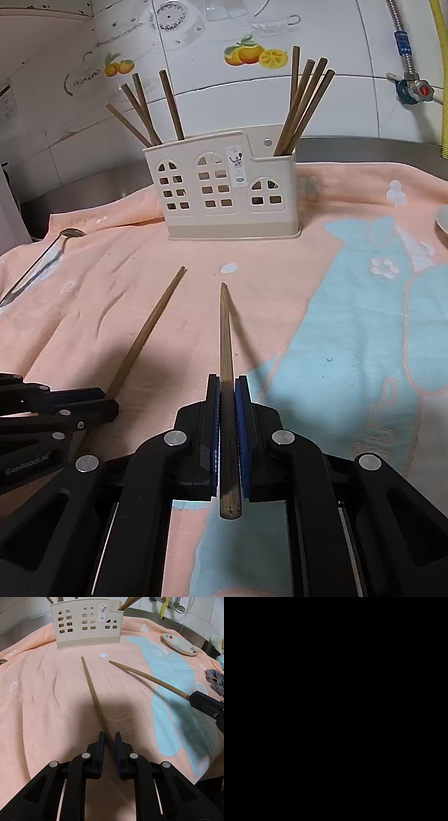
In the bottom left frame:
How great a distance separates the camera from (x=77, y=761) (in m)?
0.070

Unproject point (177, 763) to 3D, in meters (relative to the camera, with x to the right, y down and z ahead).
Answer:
(0.090, 0.075, 0.112)

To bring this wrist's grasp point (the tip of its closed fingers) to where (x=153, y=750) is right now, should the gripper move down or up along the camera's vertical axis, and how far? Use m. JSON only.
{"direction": "down", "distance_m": 0.019}

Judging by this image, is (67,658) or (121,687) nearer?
(121,687)

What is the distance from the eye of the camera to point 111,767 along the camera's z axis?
0.107 metres

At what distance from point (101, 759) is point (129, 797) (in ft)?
0.223

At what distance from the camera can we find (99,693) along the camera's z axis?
0.161 metres

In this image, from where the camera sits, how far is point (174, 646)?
29.8 cm

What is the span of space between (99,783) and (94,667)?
19.1 centimetres

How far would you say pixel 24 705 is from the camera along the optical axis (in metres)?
0.134

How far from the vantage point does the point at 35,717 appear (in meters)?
0.126

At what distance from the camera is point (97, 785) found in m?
0.093

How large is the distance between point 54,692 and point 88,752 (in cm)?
12.1

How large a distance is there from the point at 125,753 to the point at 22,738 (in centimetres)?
14.1

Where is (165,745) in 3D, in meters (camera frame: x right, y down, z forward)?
(0.073, 0.049, 0.126)

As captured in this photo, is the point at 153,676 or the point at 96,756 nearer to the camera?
the point at 96,756

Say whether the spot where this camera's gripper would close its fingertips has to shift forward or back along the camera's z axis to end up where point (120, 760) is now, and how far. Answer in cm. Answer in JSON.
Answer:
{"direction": "back", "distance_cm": 5.5}

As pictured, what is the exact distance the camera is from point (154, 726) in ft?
0.457

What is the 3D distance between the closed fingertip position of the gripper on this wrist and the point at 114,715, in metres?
0.028

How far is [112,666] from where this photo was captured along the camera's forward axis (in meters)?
0.203

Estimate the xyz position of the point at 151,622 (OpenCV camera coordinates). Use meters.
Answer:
(0.180, -0.385, 0.327)

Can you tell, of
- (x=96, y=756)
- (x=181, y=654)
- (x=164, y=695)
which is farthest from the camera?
(x=181, y=654)

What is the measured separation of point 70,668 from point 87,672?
4.2 cm

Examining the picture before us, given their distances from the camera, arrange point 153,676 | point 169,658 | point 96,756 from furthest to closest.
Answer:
1. point 169,658
2. point 153,676
3. point 96,756

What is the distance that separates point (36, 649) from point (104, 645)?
23.1cm

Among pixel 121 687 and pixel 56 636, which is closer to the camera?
pixel 121 687

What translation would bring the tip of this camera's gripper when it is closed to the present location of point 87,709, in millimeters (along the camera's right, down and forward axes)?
(-30, -33, 13)
